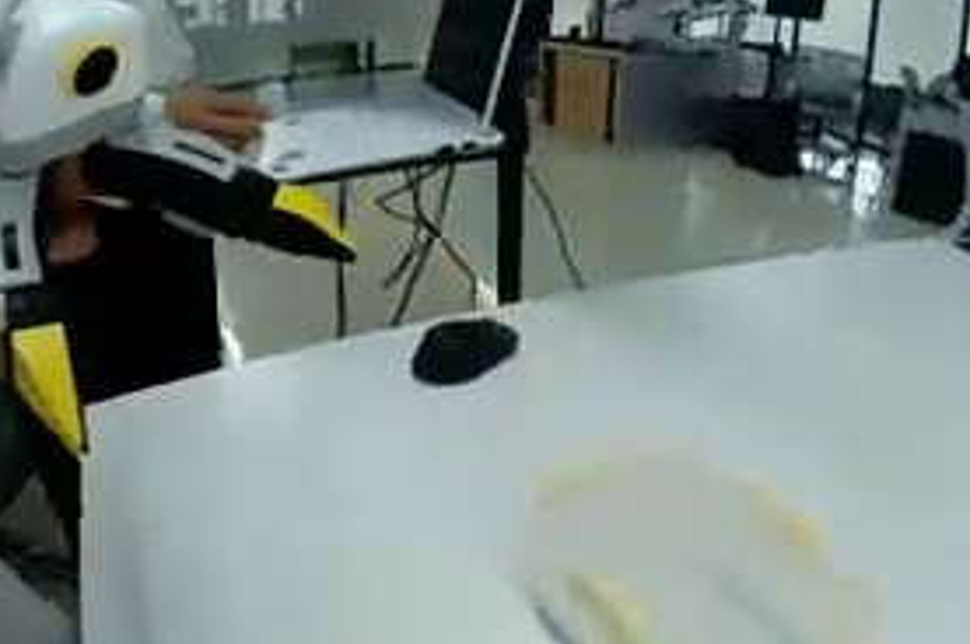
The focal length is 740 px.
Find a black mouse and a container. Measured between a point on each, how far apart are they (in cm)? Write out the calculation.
Black mouse: pixel (463, 351), depth ≈ 61.8 cm
Container: pixel (698, 600), depth ≈ 41.0 cm
Offset across the image ≈ 22.4 cm
Depth offset = 61.8 − 41.0 = 20.8 cm
Total distance = √(offset across the image² + depth offset²) = √(22.4² + 20.8²) = 30.6 cm
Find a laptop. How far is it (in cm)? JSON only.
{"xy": [383, 106], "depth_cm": 91.6}
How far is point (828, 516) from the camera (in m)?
0.478
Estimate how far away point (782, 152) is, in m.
4.713
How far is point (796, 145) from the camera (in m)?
4.748
